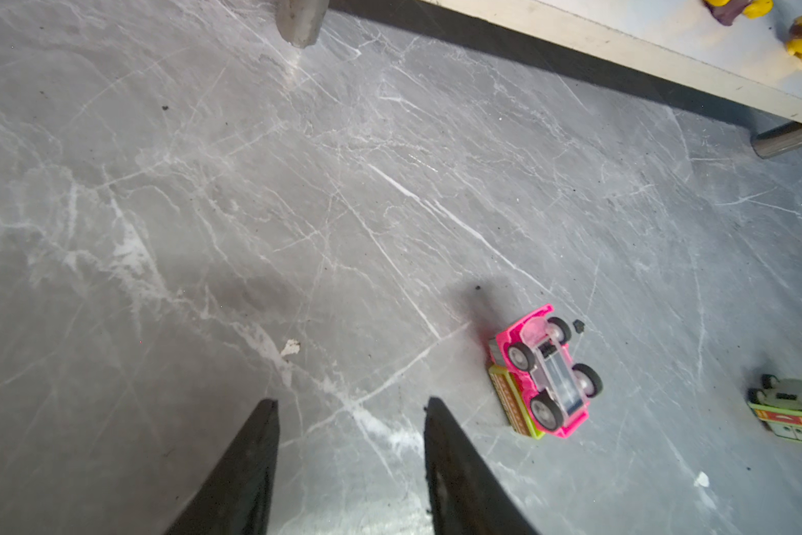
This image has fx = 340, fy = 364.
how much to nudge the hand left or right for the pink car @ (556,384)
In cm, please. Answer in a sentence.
I'd say 9 cm right.
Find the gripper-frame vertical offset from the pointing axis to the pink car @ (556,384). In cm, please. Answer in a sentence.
Go 3 cm down.
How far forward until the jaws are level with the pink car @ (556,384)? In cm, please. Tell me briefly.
4 cm more.
